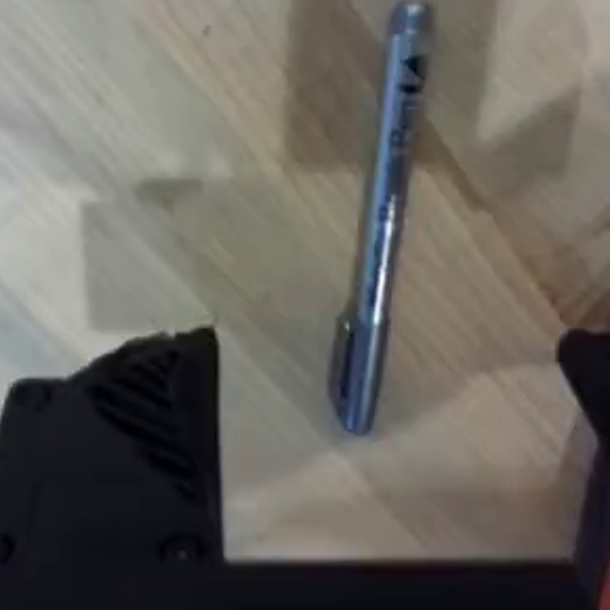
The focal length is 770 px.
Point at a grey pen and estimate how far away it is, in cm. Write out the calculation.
Position in the image: (364, 320)
Edges: (347, 430), (408, 4)
Apparent span = √((408 - 347)² + (430 - 4)²) = 430 px
Actual span ≈ 14.0 cm
Depth = focal length × actual span / apparent span = 770 × 14.0 / 430 = 25.1 cm
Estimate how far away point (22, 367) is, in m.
0.26
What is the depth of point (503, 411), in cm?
27.9
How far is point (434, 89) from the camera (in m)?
0.23
